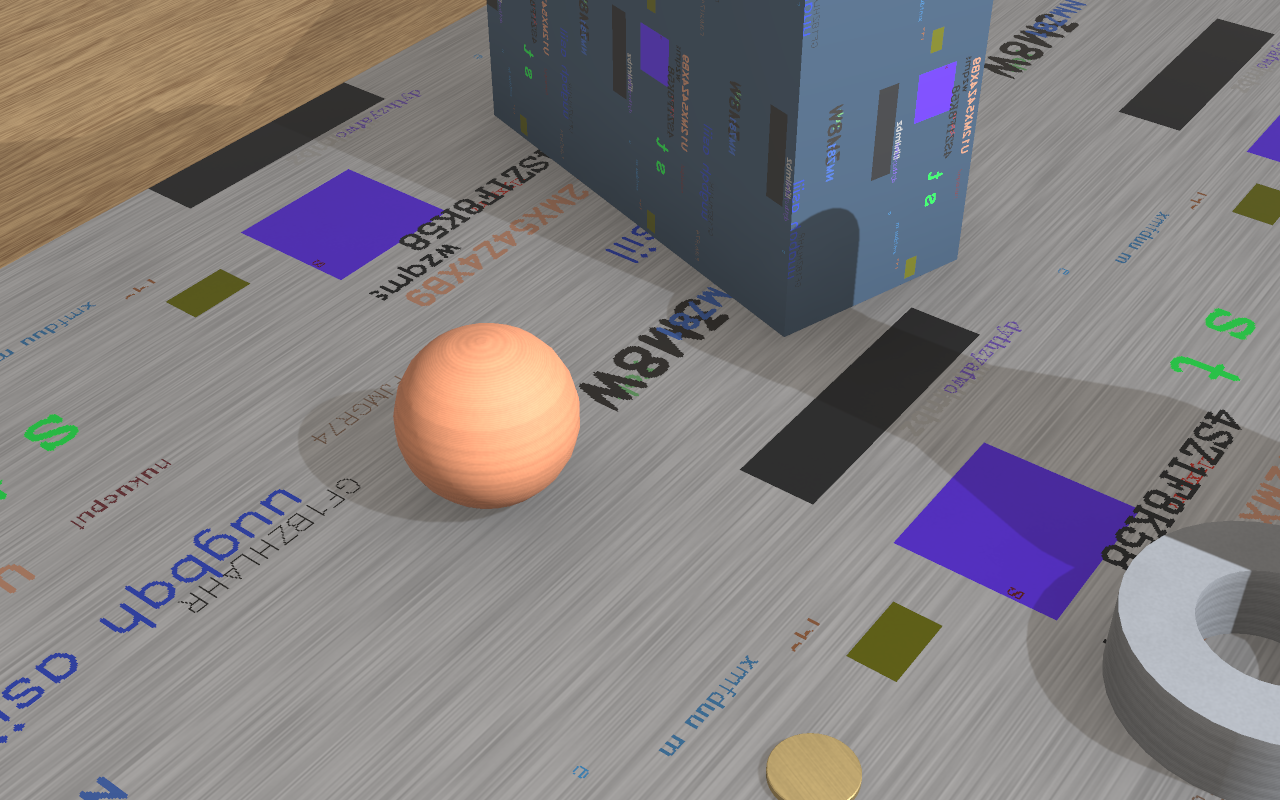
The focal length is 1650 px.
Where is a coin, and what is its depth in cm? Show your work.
Pixel: (813, 769)
Edge pixels: (766, 766), (860, 766)
Apparent size = 860 - 766 = 94 px
Actual size: about 1.9 cm
Depth = focal length * actual size / apparent size = 1650 * 1.9 / 94 = 33.4 cm
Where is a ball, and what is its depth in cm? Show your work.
Pixel: (486, 415)
Edge pixels: (393, 416), (579, 416)
Apparent size = 579 - 393 = 186 px
Actual size: about 4.2 cm
Depth = focal length * actual size / apparent size = 1650 * 4.2 / 186 = 37.3 cm
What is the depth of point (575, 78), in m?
0.479
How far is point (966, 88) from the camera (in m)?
0.429
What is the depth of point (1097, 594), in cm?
36.5
